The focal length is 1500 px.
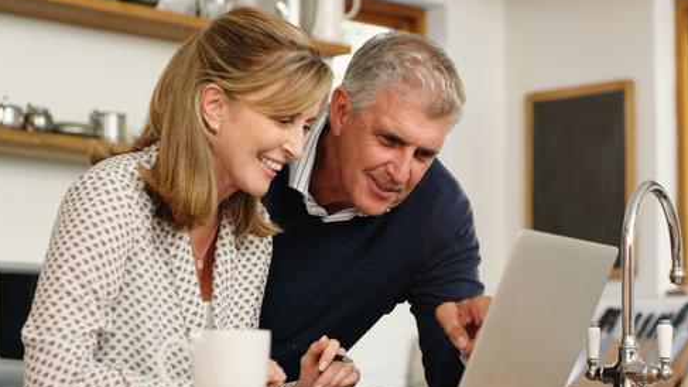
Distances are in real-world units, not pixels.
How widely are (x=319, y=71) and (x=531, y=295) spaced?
1.51 feet

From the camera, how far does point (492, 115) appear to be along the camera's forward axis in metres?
5.56

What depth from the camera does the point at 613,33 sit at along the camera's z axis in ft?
17.3

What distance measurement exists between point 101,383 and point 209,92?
0.49m

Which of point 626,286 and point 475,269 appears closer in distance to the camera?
point 626,286

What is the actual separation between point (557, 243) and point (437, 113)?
20.5 inches

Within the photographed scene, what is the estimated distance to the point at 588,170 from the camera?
529 centimetres

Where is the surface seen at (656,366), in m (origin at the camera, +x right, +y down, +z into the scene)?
(0.48, 0.27, 2.30)

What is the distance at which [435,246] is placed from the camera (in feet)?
8.81

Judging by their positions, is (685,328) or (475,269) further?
(685,328)

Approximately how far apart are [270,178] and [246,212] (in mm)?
87

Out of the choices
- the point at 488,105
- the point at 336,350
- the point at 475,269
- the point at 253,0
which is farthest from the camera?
the point at 488,105

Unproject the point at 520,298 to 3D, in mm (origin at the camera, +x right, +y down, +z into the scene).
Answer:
(234, 139, 1973)

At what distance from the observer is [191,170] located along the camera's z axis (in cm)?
206

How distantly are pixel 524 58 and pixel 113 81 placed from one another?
1738 millimetres

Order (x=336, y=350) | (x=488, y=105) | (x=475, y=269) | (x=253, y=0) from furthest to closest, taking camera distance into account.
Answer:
(x=488, y=105) > (x=253, y=0) > (x=475, y=269) > (x=336, y=350)

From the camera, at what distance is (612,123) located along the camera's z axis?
522cm

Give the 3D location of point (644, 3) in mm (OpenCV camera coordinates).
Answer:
(1048, -662, 5189)

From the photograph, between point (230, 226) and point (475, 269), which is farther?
point (475, 269)

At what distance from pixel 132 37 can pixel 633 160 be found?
179 centimetres

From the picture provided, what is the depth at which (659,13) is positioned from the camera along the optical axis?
5168 millimetres

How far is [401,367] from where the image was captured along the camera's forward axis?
522 cm

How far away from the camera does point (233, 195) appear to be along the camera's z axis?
7.33 ft
